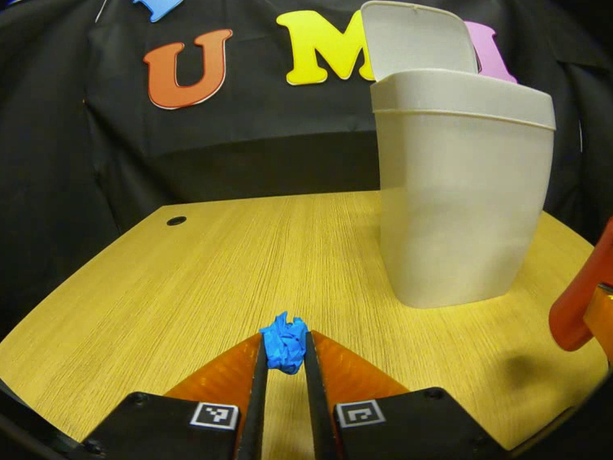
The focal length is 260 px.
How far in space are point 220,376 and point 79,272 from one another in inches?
19.96

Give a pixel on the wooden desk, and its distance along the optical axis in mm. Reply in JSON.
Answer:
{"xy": [226, 274], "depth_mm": 370}

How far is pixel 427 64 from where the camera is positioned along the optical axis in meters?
0.255

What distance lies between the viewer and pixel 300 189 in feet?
2.174

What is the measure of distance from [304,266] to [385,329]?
16.6 cm

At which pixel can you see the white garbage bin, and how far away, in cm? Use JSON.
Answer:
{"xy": [461, 192], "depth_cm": 18.2}

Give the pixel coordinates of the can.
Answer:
(603, 277)

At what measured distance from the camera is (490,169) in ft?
0.547

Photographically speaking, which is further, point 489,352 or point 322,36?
point 322,36

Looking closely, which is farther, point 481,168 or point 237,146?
point 237,146

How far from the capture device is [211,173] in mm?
640

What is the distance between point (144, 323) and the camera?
0.266m

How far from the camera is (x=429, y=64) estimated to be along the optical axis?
0.254m

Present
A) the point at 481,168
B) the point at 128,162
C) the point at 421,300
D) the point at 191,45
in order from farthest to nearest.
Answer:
the point at 128,162 > the point at 191,45 > the point at 421,300 > the point at 481,168

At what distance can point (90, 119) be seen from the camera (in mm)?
518

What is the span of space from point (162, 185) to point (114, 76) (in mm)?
442

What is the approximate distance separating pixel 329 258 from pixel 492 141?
0.292m

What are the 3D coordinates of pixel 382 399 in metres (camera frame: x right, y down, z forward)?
(0.028, 0.066, 0.069)

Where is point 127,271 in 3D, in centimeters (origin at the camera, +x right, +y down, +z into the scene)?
(-31.9, 8.4, 38.1)

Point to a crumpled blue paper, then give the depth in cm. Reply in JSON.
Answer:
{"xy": [284, 342], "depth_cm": 13.3}

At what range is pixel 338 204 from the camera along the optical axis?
0.580 metres
